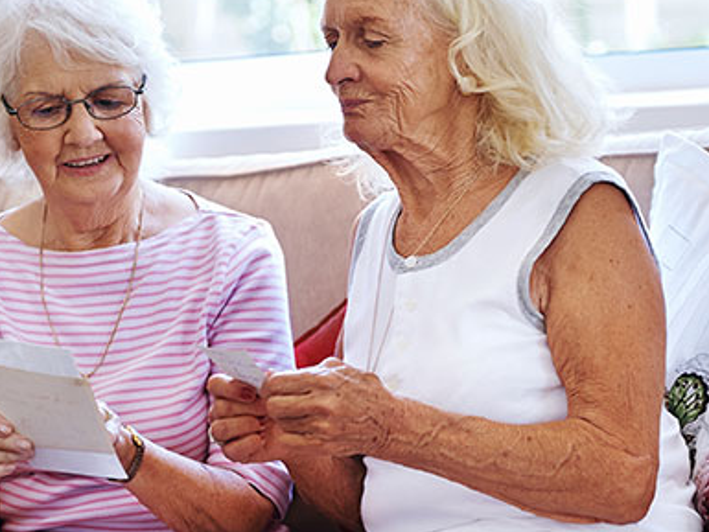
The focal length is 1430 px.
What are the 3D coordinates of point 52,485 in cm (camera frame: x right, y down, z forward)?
(-38, 28, 182)

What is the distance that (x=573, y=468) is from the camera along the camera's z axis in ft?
4.70

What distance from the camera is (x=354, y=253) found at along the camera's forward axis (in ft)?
5.96

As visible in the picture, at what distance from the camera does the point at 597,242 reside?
1.51 metres

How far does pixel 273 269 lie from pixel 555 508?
58cm

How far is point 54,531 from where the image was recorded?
6.00 feet

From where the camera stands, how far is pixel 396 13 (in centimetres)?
160

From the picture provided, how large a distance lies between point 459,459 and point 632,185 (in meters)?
0.74

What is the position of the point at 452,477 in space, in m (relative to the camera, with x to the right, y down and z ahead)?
(0.10, 0.22, 1.47)

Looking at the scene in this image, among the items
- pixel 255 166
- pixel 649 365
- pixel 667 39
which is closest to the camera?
pixel 649 365

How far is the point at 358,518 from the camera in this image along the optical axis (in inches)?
67.7

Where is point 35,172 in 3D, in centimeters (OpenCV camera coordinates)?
(-44, -13, 196)

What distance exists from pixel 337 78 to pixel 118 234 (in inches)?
19.3

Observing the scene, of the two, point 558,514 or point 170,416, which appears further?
point 170,416

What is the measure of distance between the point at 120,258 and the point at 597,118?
2.26ft

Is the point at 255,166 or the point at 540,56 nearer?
the point at 540,56

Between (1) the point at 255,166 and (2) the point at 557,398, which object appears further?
(1) the point at 255,166

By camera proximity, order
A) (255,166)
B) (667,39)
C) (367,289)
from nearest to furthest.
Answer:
(367,289) < (255,166) < (667,39)

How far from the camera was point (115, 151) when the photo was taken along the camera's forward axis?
76.0 inches

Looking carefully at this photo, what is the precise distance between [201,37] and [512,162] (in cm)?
177

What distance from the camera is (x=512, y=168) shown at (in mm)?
1636

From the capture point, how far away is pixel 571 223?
1.53 m

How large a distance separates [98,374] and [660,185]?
0.79 m
